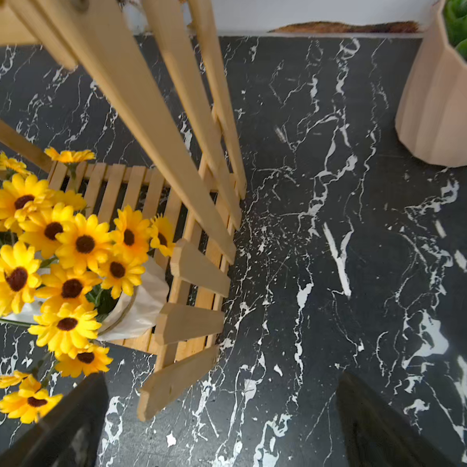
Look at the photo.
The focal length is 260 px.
Prompt: Assuming the camera doesn't move, which way should the beige pot @ (462, 115) be pushed sideways so it sits in the horizontal centre of the image?
Response: left

Prompt: Can you tell me whether moving the gripper 13 centimeters forward would leave its fingertips short of the beige pot @ (462, 115)?
Response: yes

